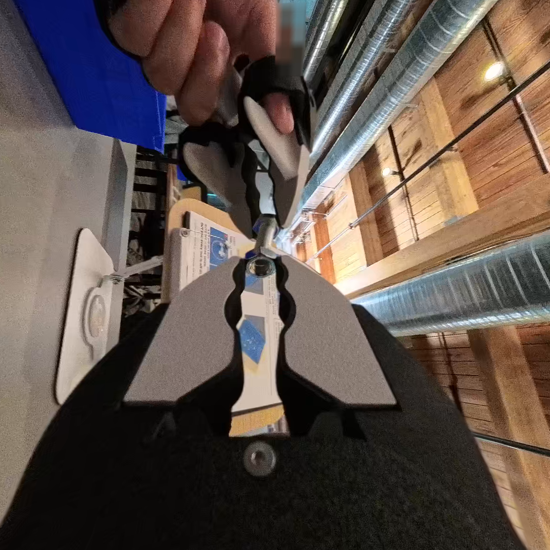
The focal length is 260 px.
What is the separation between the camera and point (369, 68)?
320.8 centimetres

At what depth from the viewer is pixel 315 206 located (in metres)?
4.84

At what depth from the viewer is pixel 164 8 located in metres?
0.12

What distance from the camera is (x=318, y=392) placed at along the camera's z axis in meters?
0.07

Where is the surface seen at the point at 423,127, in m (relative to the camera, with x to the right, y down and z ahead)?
(1.540, -1.541, 2.832)

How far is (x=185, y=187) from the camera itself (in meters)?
2.86

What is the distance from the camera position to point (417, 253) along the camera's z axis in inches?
98.79

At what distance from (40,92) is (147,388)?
330 millimetres

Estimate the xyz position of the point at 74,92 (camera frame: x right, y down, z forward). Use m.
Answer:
(-0.216, -0.194, 0.270)

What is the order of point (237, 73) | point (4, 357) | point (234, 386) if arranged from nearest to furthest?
point (234, 386), point (237, 73), point (4, 357)

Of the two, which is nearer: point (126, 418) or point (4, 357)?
point (126, 418)

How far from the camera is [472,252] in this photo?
2220mm

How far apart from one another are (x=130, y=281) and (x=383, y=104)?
312.8cm

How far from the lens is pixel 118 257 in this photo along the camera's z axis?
0.52 metres

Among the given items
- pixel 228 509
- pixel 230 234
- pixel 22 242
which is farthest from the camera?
pixel 230 234

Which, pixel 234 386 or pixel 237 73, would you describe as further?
pixel 237 73

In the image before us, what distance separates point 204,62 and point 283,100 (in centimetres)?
4.8

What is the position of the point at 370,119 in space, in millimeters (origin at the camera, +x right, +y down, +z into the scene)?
(1093, -1797, 3112)

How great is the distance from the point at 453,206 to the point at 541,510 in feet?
7.68

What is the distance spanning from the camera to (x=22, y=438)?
219 millimetres

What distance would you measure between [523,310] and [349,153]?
8.960 feet

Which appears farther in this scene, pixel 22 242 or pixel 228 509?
pixel 22 242

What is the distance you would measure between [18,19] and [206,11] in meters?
0.19
